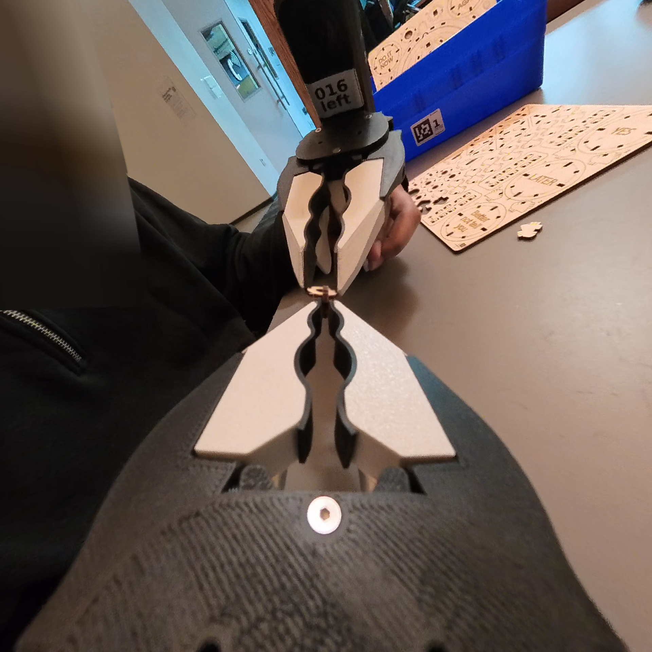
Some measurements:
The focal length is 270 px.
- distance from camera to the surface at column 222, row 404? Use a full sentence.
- Relative to the camera, the surface at column 222, row 404 sits at a depth of 76 millimeters.
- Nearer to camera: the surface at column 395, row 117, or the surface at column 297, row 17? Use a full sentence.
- In the depth comparison of the surface at column 395, row 117 and the surface at column 297, row 17, the closer one is the surface at column 297, row 17.
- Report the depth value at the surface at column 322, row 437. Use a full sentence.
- Along the camera's viewing axis, the surface at column 322, row 437 is 196 millimeters out.
